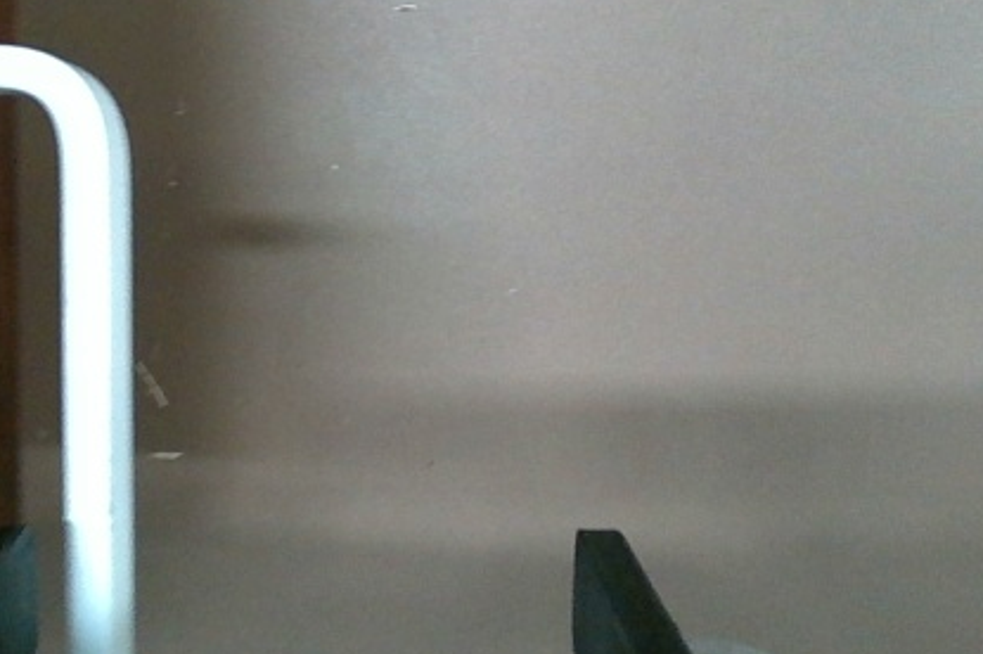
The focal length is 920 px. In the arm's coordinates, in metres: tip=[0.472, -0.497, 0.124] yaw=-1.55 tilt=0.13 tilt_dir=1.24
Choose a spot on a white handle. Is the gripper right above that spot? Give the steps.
White handle: at (76, 100)
Going straight down, the gripper lands at: (383, 379)
Gap right in the image ≈ -0.033 m
Gap up in the image ≈ 0.081 m
Image right, in the arm's axes = (cos(yaw), sin(yaw)) = (cos(-1.55), sin(-1.55)) = (0.021, -1.000)
Image up, in the arm's axes = (-sin(yaw), cos(yaw)) = (1.000, 0.021)
Move = gap right * image right + gap up * image up = -0.033 * (0.021, -1.000) + 0.081 * (1.000, 0.021) = (0.080, 0.035) m
Target = tip + move = (0.472, -0.497) + (0.080, 0.035) = (0.552, -0.462) m
Length of the move = sqrt(0.080^2 + 0.035^2) = 0.087 m
Lined up (within 0.02 m)? 0.087 >= 0.02, so no
